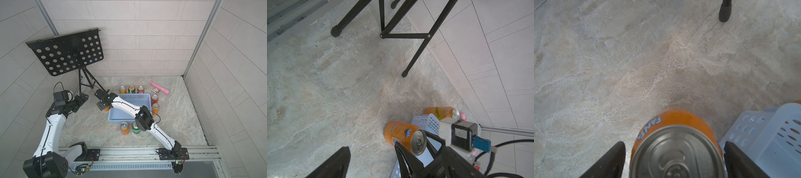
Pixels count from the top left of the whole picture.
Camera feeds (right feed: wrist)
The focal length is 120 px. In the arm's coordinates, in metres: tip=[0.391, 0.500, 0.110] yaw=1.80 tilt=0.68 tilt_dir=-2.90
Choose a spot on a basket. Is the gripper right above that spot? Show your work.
Basket: pixel (773, 123)
Where the gripper would land: (675, 128)
Offset right in the picture ≈ 0.084 m
Offset up in the picture ≈ 0.017 m
Picture right, in the arm's axes = (cos(yaw), sin(yaw)) = (cos(1.80), sin(1.80)) = (-0.227, 0.974)
Picture up, in the arm's axes = (-sin(yaw), cos(yaw)) = (-0.974, -0.227)
Move = offset right × picture right + offset up × picture up = 0.084 × (-0.227, 0.974) + 0.017 × (-0.974, -0.227) = (-0.036, 0.078) m
Goal = tip + move = (0.391, 0.500) + (-0.036, 0.078) = (0.355, 0.578) m
Distance to move = √((-0.036)² + 0.078²) = 0.086 m
Lined up (within 0.02 m)? 0.086 ≥ 0.02, so no
